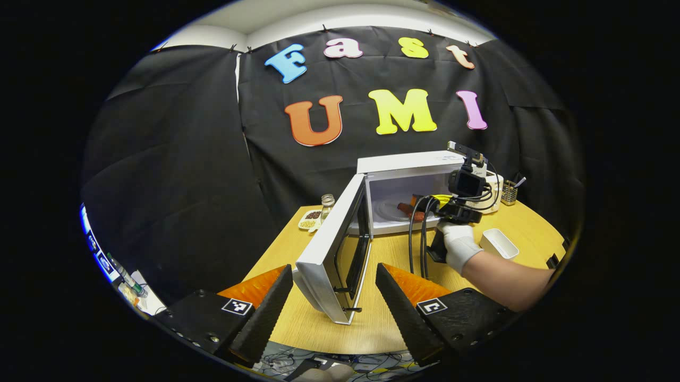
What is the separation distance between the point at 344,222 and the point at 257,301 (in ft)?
0.503

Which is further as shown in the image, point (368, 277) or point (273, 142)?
point (273, 142)

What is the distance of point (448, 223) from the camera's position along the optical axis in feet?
0.820

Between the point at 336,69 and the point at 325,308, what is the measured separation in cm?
105.8

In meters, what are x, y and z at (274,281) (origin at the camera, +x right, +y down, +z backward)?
(-0.048, 0.075, -0.105)

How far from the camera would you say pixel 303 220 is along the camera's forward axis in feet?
2.156

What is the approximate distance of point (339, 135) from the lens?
0.796 m

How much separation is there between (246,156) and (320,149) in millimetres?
394

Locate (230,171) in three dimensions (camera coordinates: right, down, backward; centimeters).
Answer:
(-53.3, -12.5, -70.4)

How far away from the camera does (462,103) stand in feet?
2.088

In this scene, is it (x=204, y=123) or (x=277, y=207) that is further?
(x=277, y=207)

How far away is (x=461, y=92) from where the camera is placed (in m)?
0.607

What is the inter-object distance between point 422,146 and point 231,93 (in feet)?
3.558

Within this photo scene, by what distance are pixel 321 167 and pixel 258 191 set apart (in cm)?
37.0

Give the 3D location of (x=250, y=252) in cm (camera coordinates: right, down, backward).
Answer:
(-48.3, 36.5, -78.5)

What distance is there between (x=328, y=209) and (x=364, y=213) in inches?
4.31

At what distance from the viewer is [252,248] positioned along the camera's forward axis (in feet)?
2.623

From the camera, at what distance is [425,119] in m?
0.725

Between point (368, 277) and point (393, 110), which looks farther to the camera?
point (393, 110)

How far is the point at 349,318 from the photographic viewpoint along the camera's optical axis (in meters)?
0.225

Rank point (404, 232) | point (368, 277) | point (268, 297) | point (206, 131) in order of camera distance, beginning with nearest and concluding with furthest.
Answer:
point (268, 297) → point (368, 277) → point (404, 232) → point (206, 131)

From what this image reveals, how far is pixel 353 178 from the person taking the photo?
0.396 meters

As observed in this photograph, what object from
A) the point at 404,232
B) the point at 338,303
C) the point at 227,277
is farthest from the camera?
the point at 227,277
